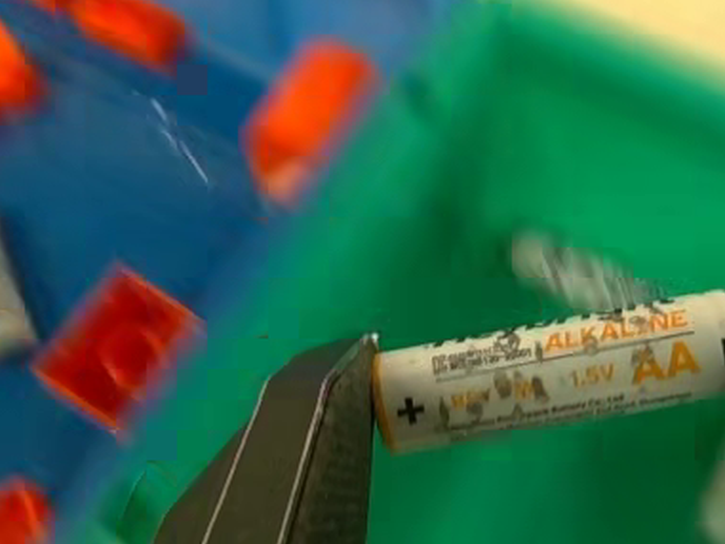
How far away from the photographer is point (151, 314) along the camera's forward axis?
18.4 centimetres

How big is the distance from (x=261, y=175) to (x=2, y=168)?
0.076 m

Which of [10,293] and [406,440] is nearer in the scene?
[406,440]

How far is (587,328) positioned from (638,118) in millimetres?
68

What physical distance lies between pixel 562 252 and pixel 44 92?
157 mm

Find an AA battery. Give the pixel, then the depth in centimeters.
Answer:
(560, 371), 9.0 centimeters

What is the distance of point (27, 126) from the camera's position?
22.6 cm

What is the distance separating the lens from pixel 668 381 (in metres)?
0.089

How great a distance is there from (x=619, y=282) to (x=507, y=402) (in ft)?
0.283

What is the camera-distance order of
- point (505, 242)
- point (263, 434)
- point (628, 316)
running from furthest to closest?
point (505, 242) → point (628, 316) → point (263, 434)

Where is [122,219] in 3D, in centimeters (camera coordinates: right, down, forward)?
(-6.4, -1.4, 21.1)

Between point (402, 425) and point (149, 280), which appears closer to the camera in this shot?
point (402, 425)

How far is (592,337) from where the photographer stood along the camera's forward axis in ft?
0.300

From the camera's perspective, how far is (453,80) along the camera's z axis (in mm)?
149

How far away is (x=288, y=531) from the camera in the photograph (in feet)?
0.201

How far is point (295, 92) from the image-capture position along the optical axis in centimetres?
18.9

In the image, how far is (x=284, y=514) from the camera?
2.47 inches

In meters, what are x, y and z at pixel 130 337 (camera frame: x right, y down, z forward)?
(-0.054, 0.016, 0.182)
